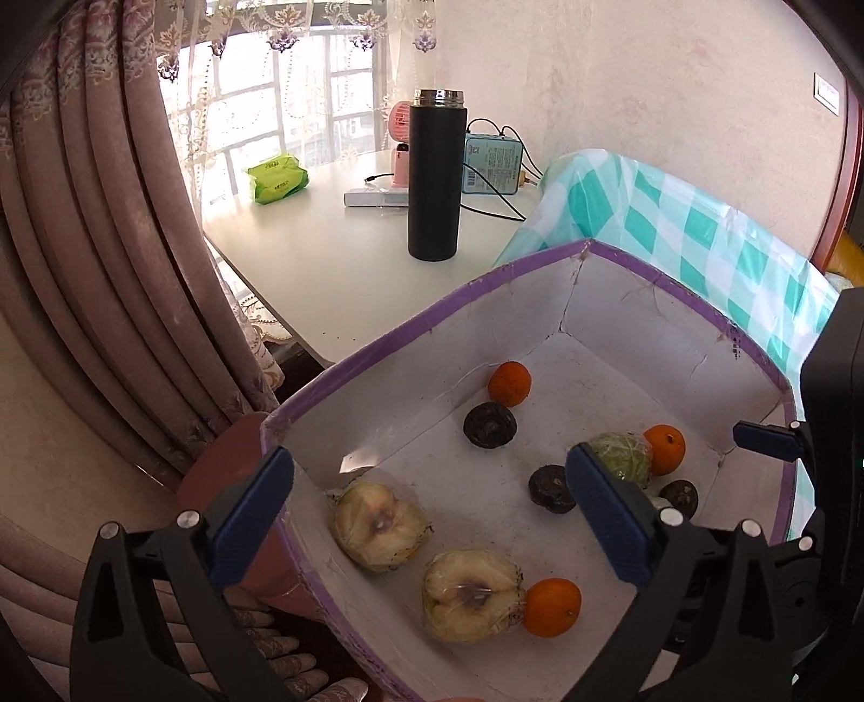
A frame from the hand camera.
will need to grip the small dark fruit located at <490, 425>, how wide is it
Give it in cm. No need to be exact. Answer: 4
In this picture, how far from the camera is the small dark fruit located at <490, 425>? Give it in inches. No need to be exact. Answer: 10
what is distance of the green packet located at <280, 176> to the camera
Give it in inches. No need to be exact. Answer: 24
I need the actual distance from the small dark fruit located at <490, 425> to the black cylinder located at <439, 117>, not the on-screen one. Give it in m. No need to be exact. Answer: 0.32
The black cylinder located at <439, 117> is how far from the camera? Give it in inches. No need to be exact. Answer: 12
